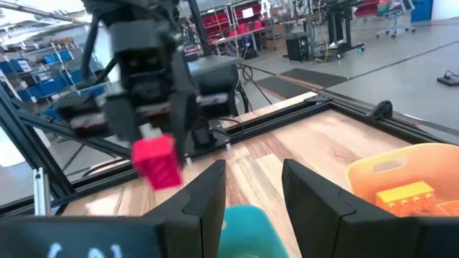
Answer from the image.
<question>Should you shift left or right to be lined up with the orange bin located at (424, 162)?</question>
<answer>right</answer>
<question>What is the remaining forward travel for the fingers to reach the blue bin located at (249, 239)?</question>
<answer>133 millimetres</answer>
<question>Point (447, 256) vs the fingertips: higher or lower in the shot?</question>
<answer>lower</answer>
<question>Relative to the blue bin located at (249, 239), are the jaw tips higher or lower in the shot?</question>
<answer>higher</answer>
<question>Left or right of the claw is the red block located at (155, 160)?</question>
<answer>left</answer>
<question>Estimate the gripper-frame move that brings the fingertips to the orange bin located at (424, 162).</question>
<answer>right: 244 millimetres, then down: 92 millimetres, then forward: 175 millimetres</answer>
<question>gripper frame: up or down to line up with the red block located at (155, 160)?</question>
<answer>down</answer>
